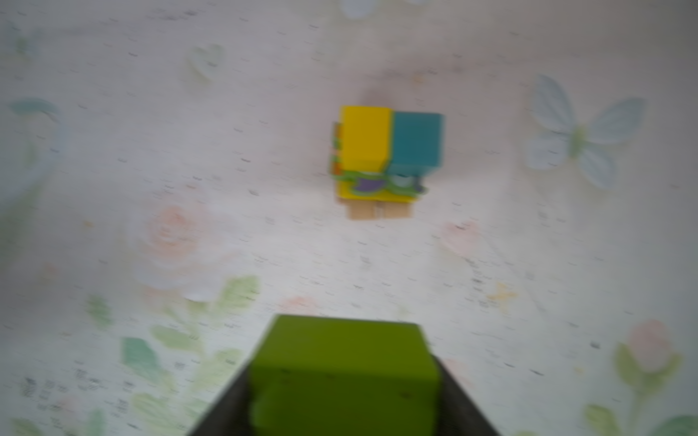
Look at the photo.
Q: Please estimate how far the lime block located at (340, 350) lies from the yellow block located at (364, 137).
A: 11.0 cm.
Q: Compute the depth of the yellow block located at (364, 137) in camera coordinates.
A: 14.5 cm.
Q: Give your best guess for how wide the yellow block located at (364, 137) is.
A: 3.0 cm.
